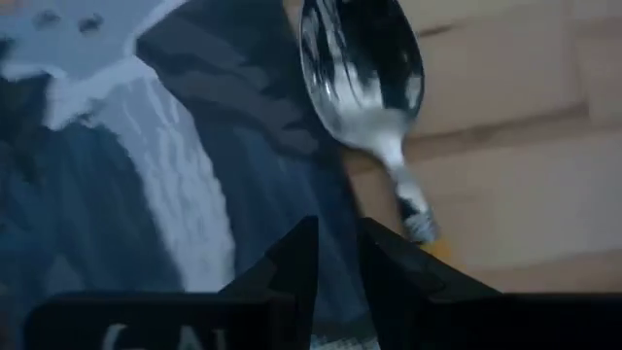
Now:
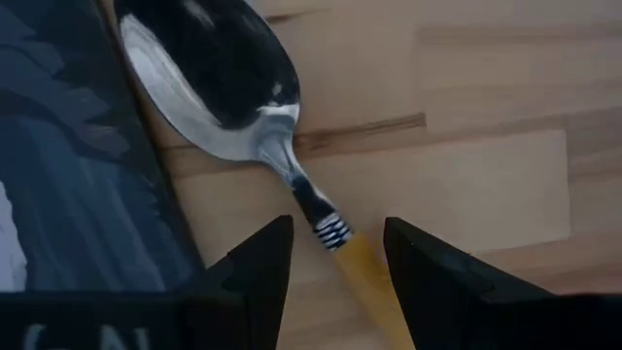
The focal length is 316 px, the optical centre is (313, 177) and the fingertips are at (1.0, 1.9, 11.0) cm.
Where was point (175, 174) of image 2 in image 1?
[352, 171]
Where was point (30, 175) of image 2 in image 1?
[240, 173]
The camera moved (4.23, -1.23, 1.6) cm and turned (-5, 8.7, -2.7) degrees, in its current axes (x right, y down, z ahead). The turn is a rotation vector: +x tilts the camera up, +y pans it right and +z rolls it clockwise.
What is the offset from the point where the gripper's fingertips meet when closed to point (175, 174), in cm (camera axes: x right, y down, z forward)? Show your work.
In image 1: (352, 171)
Lens distortion: small
Without the rotation = (352, 171) rotated by (5, -8.7, 2.7) degrees = (305, 144)
Shift in x = 305 - 175 = 130 px
Pixels from centre = 305 - 313 = -8 px
Depth = (focal length × move right - pixels from centre × move ahead) / shift = (316 × 4.23 - (-8) × 1.6) / 130 = (1336.68 - (-12.8)) / 130 = 1349.48 / 130 = 10.4 cm
Right of the camera = (x - centre x) × depth / focal length = (175 - 313) × 10.4 / 316 = -4.5 cm
Down from the camera = (y - centre y) × depth / focal length = (174 - 177) × 10.4 / 316 = -0.1 cm
From the fingertips = (right, down, depth) - fingertips = (-4.5, -0.1, 10.4) - (1.0, 1.9, 11.0) = (-5.5, -2.0, -0.6) cm
If I closed now, would that point be between the fingertips? no
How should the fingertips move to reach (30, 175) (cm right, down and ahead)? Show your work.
In image 1: (240, 173)
Lens distortion: small
Without the rotation = (240, 173) rotated by (5, -8.7, 2.7) degrees = (188, 140)
Shift in x = 188 - 30 = 158 px
Pixels from centre = 188 - 313 = -125 px
Depth = (focal length × move right - pixels from centre × move ahead) / shift = (316 × 4.23 - (-125) × 1.6) / 158 = (1336.68 - (-200)) / 158 = 1536.68 / 158 = 9.7 cm
Right of the camera ≈ -8.9 cm
Down from the camera ≈ -0.1 cm
From the fingertips = (right, down, depth) - fingertips = (-8.9, -0.1, 9.7) - (1.0, 1.9, 11.0) = (-9.9, -2.0, -1.3) cm
If I closed now, would that point be between the fingertips? no
